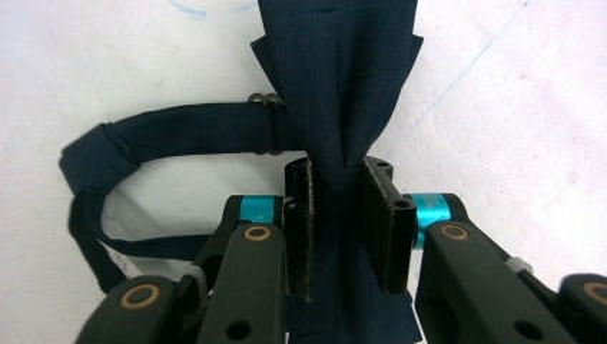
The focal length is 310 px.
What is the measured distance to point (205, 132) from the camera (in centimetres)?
9.6

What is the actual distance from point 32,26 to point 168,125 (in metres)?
0.072

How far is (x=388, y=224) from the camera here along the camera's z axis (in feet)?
0.230

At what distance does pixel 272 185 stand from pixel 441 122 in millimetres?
70

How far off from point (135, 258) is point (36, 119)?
65 mm

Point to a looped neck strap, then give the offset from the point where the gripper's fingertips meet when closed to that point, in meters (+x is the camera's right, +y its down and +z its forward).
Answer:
(165, 132), offset (-0.051, -0.018, -0.019)

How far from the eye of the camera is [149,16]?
0.114m

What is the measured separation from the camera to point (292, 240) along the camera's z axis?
2.83 inches

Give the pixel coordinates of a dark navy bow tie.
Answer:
(337, 70)

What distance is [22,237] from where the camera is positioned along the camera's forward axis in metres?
0.115

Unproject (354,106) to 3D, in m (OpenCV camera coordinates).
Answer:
(0.013, -0.017, 0.082)

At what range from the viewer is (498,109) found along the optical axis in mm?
122

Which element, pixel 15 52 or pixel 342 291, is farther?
pixel 15 52

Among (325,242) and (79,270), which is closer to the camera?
(325,242)

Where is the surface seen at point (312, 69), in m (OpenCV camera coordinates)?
(0.002, -0.025, 0.077)

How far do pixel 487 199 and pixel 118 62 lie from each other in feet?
0.497

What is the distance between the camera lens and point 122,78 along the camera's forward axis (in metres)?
0.114

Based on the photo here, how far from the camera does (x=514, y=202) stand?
124 mm
